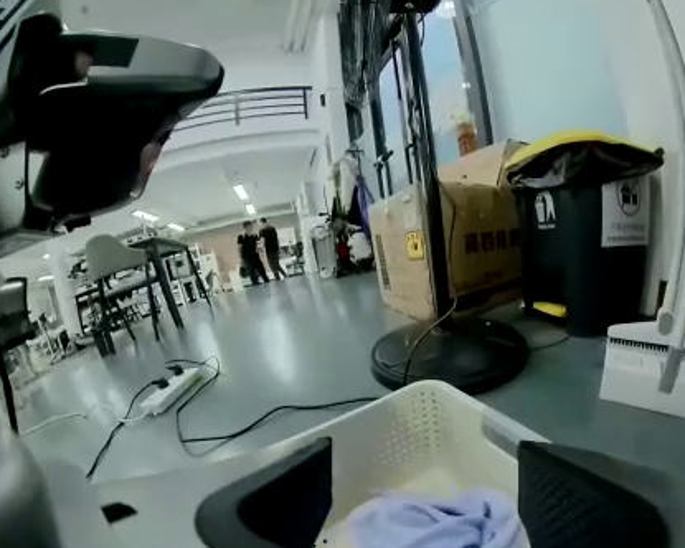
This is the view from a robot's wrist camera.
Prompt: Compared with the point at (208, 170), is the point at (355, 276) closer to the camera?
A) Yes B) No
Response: A

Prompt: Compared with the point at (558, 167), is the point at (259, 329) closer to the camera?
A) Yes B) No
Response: B

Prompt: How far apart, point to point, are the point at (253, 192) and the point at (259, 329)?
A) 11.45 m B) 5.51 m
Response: B

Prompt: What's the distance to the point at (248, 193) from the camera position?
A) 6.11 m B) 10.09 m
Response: A

